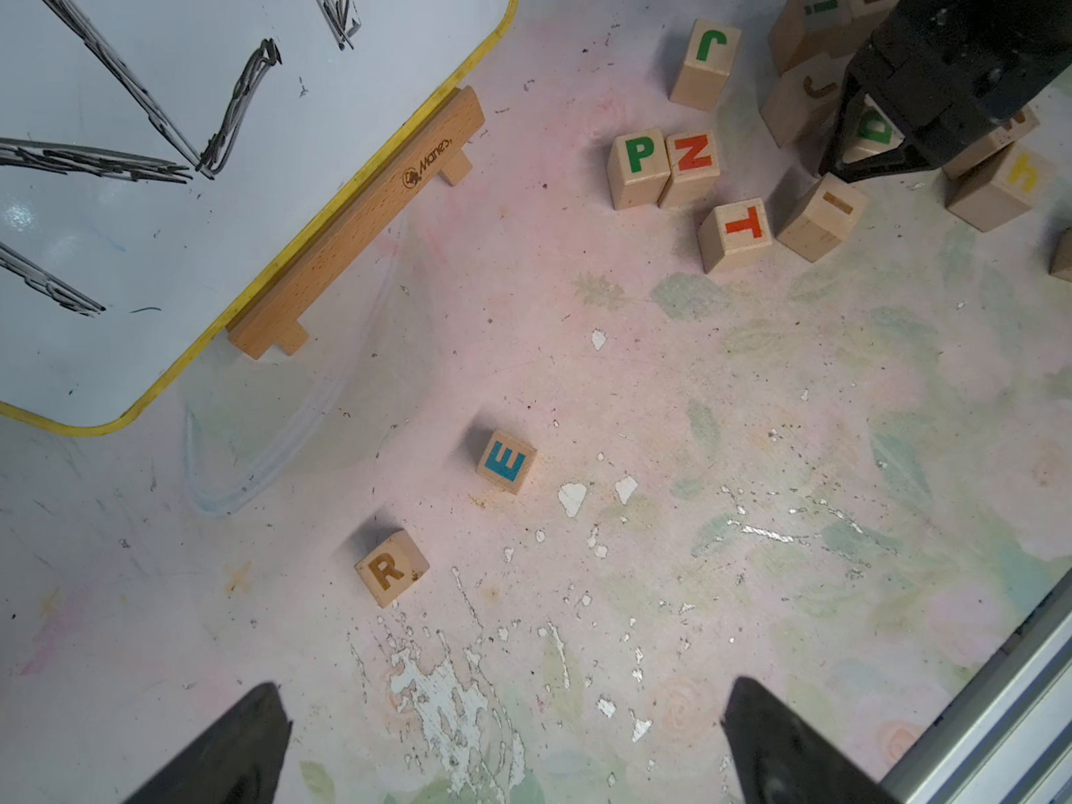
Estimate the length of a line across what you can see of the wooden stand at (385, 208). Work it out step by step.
Physical size ≈ 18.7 cm
Endpoints: (246, 353), (481, 111)
Size in pixels = √((481 − 246)² + (353 − 111)²) = 337 px
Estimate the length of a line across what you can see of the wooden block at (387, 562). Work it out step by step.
Physical size ≈ 2.9 cm
Endpoints: (376, 548), (408, 588)
Size in pixels = √((408 − 376)² + (588 − 548)²) = 51 px
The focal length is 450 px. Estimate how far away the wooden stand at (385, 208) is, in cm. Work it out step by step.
Distance = focal length × physical size / size in pixels = 450 × 18.7 / 337 = 25.0 cm
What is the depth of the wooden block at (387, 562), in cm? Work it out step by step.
Distance = focal length × physical size / size in pixels = 450 × 2.9 / 51 = 25.6 cm
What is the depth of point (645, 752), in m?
0.28
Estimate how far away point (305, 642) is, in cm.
29.8
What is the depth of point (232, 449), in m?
0.31
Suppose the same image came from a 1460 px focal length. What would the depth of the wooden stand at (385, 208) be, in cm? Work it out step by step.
Distance = focal length × physical size / size in pixels = 1460 × 18.7 / 337 = 81.0 cm
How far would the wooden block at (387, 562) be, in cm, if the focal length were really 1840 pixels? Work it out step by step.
Distance = focal length × physical size / size in pixels = 1840 × 2.9 / 51 = 104.6 cm
